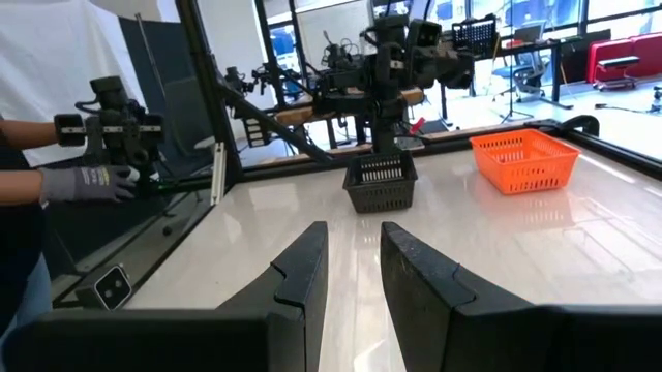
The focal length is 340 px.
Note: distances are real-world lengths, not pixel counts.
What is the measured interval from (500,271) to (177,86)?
3603 millimetres

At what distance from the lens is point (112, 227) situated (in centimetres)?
295.9

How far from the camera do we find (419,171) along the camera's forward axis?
0.733m

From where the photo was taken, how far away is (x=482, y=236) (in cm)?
45.4

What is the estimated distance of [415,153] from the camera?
812 millimetres

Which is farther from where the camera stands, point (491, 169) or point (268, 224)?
point (268, 224)

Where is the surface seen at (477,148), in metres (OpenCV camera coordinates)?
(0.276, -0.070, 0.625)

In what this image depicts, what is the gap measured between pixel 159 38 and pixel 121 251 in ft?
7.202

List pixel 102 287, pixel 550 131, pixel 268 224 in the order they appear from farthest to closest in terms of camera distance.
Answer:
pixel 550 131 → pixel 268 224 → pixel 102 287

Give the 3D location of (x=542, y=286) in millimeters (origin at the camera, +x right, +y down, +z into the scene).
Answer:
(221, 105, 346)

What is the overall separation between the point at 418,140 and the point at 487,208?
0.365 metres

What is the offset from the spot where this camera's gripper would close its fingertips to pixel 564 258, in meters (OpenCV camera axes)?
(0.257, 0.065, 0.270)

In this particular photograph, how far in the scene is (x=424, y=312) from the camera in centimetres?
7.2

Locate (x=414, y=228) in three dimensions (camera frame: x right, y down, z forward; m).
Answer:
(0.130, 0.065, 0.512)

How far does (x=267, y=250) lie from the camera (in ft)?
1.777

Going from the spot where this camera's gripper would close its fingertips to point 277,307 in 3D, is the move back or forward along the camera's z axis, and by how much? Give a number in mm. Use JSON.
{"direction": "back", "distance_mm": 51}

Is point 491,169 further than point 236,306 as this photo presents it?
Yes

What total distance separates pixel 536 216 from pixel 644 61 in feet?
18.346

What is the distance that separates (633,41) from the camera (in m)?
4.226

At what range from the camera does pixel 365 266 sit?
45.1 centimetres

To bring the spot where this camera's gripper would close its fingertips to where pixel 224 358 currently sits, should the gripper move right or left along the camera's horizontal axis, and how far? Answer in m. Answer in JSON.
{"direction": "left", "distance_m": 0.021}

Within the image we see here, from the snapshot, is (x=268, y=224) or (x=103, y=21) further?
(x=103, y=21)

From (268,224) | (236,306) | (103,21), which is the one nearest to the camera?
(236,306)

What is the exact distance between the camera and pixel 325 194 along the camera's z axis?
713 millimetres

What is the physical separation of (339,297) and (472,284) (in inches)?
13.89

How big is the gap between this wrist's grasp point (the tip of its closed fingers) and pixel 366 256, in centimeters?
37.0

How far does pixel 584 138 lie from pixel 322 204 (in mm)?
557
